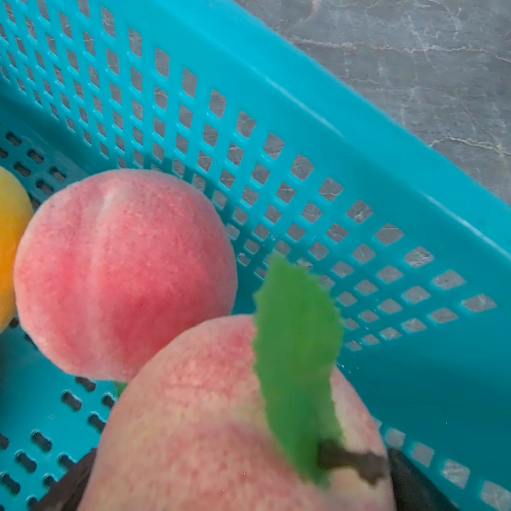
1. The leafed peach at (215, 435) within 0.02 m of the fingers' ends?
no
